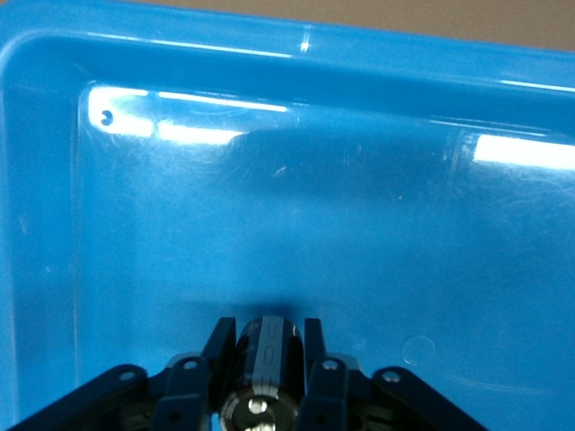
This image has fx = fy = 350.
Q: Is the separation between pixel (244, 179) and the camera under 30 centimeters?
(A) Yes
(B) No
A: A
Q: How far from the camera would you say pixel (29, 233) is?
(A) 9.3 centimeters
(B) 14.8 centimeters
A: B
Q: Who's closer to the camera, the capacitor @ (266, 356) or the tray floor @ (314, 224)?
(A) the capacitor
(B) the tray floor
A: A
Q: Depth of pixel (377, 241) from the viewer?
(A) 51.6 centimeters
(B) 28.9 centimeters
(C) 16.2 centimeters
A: C
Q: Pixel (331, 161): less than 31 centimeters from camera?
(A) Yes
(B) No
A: A
